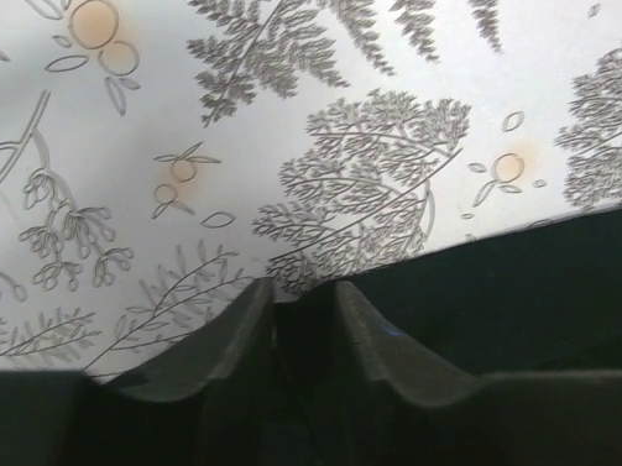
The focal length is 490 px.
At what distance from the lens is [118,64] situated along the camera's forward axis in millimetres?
127

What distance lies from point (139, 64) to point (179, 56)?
11 millimetres

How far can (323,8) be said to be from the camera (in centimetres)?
12.7

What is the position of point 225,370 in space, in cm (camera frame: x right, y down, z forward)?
(-1.4, 2.3, 7.9)

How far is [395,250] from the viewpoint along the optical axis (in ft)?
0.497

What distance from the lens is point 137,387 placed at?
0.069 m

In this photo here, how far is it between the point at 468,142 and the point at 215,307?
92 mm

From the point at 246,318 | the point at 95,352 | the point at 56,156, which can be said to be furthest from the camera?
the point at 95,352

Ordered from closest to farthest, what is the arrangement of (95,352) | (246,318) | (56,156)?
(246,318) → (56,156) → (95,352)

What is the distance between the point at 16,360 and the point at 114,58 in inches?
3.95

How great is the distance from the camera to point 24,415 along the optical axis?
0.104ft

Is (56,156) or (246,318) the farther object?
(56,156)

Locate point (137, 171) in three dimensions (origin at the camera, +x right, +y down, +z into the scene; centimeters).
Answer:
(-4.9, -1.8, 13.7)

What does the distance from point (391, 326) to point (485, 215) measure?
0.211 ft

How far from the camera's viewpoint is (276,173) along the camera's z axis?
141 mm

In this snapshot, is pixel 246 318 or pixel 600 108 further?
pixel 600 108

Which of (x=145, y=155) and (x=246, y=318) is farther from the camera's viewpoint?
(x=145, y=155)

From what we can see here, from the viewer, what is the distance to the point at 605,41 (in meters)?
0.136

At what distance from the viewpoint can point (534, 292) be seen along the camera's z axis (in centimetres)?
15.2

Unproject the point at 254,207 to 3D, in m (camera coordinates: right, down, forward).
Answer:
(-0.017, -0.008, 0.143)

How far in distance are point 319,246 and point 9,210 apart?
91 mm

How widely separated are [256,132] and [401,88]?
0.139 ft

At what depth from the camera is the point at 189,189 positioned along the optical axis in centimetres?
14.0
